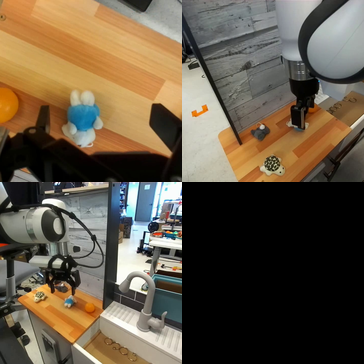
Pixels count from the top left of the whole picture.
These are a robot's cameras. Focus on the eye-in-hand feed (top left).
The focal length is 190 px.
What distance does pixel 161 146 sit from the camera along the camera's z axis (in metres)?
0.277

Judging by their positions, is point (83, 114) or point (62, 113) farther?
point (62, 113)

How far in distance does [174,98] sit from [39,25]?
0.201 metres

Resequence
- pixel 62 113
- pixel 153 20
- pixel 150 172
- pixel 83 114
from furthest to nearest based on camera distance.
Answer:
pixel 153 20, pixel 62 113, pixel 83 114, pixel 150 172

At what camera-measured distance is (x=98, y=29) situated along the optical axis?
0.235 meters

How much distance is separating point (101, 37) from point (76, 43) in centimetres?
3.3

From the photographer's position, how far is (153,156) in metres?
0.098

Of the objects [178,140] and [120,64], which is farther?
[120,64]

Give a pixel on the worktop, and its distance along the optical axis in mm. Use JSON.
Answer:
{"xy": [123, 72], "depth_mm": 249}

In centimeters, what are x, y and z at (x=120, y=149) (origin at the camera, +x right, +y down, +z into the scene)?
(4.2, 8.4, 27.3)

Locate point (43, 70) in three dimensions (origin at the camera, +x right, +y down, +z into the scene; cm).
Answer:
(-6.3, -2.7, 24.0)

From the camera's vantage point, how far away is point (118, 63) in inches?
9.69

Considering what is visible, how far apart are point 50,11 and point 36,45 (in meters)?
0.045

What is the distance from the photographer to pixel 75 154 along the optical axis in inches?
3.37

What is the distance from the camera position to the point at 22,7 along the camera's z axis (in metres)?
0.223

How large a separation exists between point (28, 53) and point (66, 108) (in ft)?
0.293

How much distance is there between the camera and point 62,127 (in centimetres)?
24.7

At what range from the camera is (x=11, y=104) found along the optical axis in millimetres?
216
